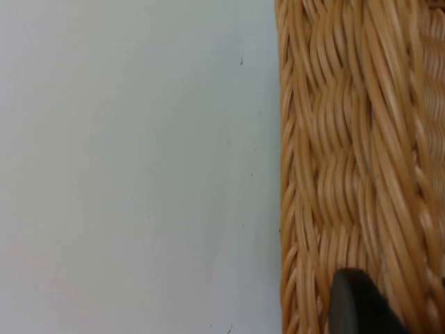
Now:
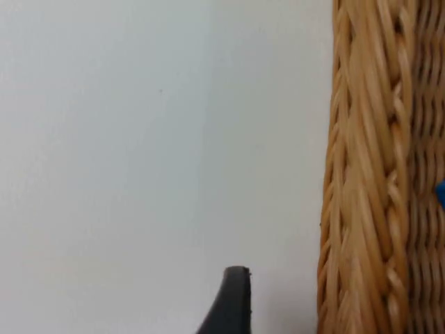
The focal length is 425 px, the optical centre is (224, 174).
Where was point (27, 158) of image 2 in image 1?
out of view
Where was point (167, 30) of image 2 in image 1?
out of view
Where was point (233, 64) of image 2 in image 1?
out of view
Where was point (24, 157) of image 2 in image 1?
out of view
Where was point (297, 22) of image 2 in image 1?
out of view
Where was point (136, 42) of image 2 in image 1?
out of view
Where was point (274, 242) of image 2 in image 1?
out of view
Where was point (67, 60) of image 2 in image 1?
out of view
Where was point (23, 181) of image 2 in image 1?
out of view
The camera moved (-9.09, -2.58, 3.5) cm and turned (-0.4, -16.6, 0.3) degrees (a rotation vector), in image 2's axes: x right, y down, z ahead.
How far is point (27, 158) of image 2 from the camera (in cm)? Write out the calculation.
Same point in image 1: out of view, so can't triangulate
Depth ≈ 16.2 cm
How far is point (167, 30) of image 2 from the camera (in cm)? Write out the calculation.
Same point in image 1: out of view, so can't triangulate
Depth ≈ 18.2 cm
